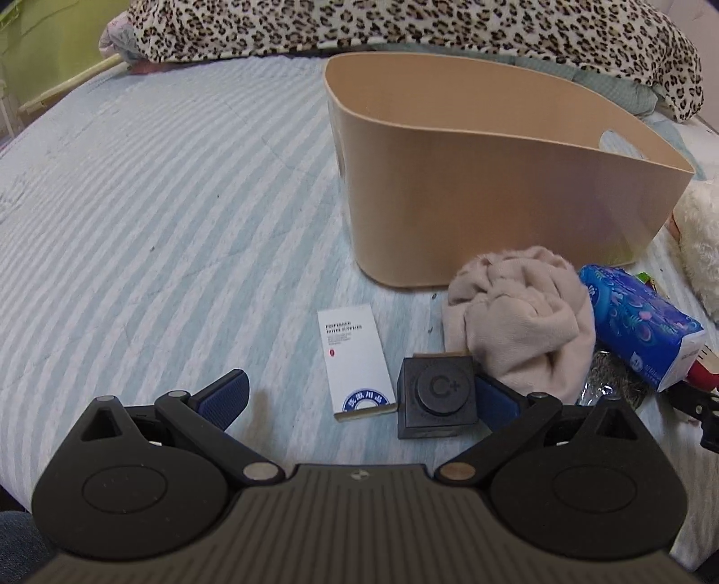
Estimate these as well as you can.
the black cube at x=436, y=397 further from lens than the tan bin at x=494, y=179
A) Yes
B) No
B)
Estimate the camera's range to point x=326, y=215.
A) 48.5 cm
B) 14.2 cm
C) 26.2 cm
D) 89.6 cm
C)
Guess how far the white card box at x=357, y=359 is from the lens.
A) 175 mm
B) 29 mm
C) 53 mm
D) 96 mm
A)
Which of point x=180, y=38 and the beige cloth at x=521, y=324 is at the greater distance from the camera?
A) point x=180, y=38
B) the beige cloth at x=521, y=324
A)
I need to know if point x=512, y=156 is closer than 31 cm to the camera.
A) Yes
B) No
A)
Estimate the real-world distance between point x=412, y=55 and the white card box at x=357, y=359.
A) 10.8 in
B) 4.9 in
A)
